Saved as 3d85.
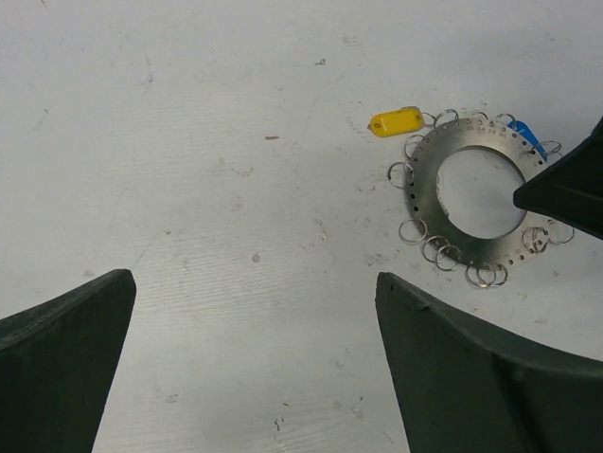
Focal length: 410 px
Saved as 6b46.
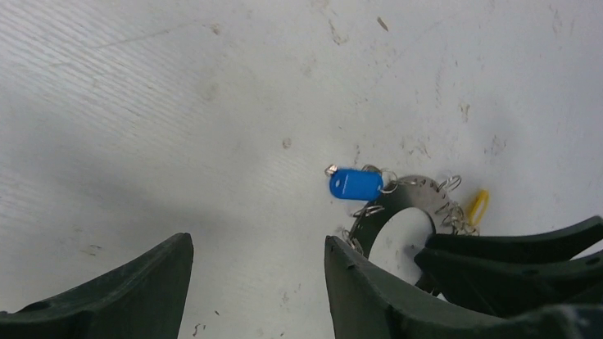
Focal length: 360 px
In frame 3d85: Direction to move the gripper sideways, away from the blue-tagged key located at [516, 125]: left.
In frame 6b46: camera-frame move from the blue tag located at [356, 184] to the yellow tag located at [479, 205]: 14.5 centimetres to the right, 1.6 centimetres down and 9.2 centimetres forward
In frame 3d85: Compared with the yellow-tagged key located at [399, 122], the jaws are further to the left in the image.
